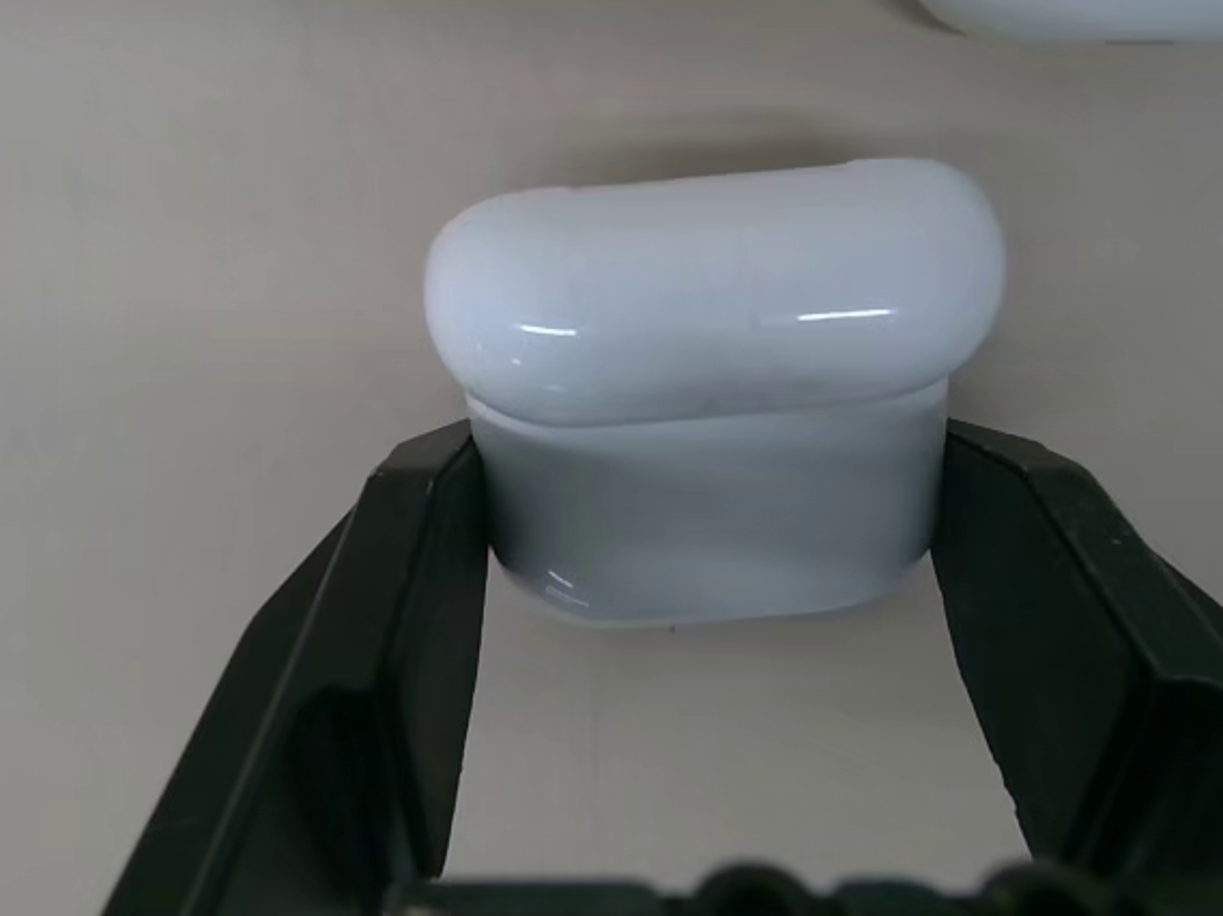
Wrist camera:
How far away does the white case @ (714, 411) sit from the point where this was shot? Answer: It's about 7.9cm away.
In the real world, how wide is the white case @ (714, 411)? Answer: Something like 4.6cm.
